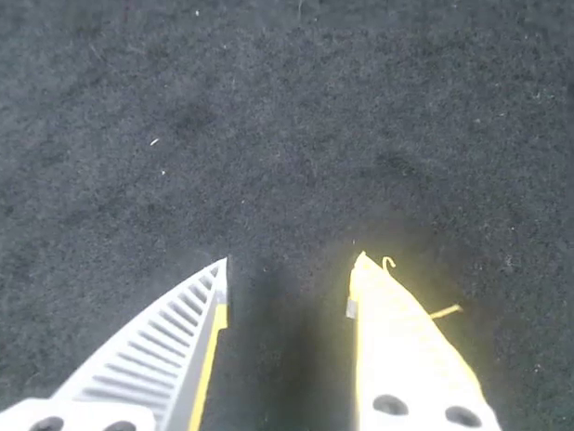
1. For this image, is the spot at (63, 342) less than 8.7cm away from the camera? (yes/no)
No.
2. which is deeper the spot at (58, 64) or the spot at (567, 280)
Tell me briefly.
The spot at (567, 280) lies farther out.
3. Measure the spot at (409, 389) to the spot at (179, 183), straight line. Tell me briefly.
Around 9.5cm, point to point.
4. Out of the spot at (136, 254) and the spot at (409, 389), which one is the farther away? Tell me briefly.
My answer is the spot at (136, 254).
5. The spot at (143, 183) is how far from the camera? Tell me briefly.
Approximately 13.8cm.
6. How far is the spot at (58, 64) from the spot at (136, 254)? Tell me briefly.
6.6cm
